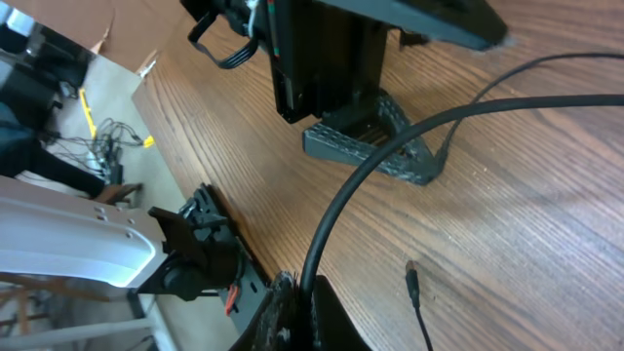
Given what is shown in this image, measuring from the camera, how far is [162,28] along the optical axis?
72.8 centimetres

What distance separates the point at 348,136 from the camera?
19.0cm

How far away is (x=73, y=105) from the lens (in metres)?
3.002

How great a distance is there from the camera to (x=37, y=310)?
1.881m

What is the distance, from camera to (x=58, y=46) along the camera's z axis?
9.625 feet

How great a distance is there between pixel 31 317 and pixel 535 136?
8.274 ft

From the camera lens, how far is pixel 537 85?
12.68 inches

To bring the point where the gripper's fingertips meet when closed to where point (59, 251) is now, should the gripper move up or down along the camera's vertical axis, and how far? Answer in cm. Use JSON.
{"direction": "down", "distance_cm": 2.5}

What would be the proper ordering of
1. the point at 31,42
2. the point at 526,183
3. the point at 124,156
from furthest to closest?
the point at 31,42
the point at 124,156
the point at 526,183

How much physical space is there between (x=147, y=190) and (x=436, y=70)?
199.7cm

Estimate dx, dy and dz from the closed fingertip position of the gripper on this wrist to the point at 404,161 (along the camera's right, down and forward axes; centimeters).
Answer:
(5.1, -4.2, 7.4)

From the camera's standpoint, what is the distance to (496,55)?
34.9 cm

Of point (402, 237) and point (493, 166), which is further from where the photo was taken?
point (402, 237)

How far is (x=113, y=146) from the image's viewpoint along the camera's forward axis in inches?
92.86

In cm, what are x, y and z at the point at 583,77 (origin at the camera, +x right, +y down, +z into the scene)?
(26.6, -9.3, 30.3)

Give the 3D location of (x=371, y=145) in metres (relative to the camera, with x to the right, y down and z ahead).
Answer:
(0.036, -0.016, 0.183)

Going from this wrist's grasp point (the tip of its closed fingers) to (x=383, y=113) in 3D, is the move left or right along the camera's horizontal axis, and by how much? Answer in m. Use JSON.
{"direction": "right", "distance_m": 0.047}

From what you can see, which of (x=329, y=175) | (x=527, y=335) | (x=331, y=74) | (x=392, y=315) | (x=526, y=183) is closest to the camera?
(x=331, y=74)

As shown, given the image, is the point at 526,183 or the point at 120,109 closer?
the point at 526,183

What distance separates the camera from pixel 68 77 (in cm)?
309.1

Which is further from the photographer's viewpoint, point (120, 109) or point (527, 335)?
point (120, 109)

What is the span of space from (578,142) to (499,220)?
3.95 inches

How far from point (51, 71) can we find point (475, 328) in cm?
393.1

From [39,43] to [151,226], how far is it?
3.616 meters

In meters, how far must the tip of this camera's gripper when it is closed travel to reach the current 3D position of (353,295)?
0.298

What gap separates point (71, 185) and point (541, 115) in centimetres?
245.9

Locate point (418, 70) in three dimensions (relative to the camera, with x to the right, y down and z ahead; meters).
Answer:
(0.136, -0.129, 0.393)
